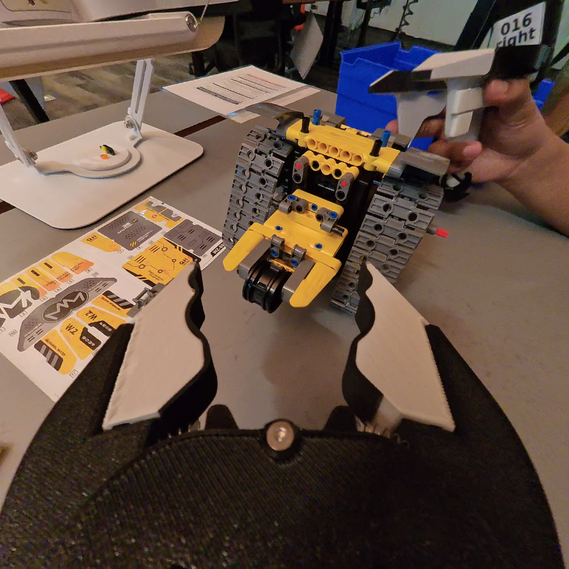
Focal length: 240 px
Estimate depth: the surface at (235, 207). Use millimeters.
201 mm or so.
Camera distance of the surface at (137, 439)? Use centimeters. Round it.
5 cm or so.
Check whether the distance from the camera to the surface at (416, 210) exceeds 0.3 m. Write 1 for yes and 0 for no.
0
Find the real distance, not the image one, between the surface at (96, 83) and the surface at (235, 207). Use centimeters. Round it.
Close to 328 cm.
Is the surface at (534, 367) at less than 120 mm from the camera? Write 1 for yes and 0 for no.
0
